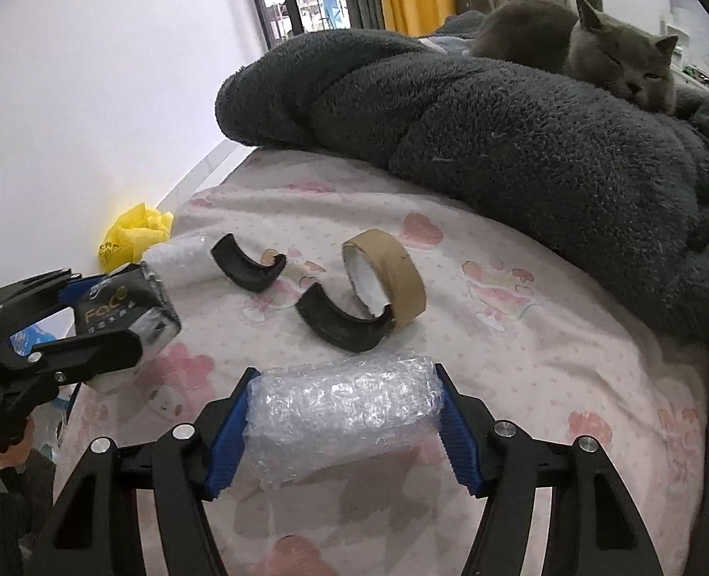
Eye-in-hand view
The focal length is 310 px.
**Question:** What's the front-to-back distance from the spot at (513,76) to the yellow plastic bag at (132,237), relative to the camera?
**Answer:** 26.5 inches, approximately.

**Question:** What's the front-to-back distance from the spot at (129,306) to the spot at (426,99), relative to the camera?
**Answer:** 3.4 inches, approximately.

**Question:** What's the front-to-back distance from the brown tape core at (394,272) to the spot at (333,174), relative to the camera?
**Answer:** 5.6 inches, approximately.

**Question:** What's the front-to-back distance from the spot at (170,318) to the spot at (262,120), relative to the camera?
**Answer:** 7.1 inches, approximately.

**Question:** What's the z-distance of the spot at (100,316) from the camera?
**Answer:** Roughly 4.5 inches from the viewpoint.

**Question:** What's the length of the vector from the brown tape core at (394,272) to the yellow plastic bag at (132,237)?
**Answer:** Roughly 41.6 inches.

